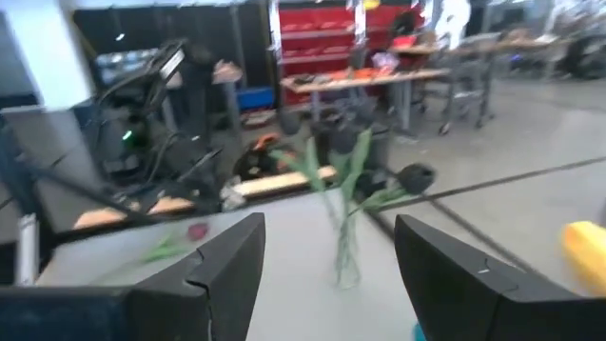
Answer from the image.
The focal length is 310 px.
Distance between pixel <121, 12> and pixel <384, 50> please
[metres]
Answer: 3.44 meters.
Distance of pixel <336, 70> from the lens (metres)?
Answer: 4.35 meters.
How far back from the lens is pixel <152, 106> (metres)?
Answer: 0.51 meters.
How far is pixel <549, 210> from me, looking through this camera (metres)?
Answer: 2.15 meters.
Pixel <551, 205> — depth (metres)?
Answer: 2.22 meters.
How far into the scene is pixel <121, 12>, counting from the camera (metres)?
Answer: 3.89 meters.
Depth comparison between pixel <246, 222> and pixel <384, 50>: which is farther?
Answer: Pixel <384, 50>.
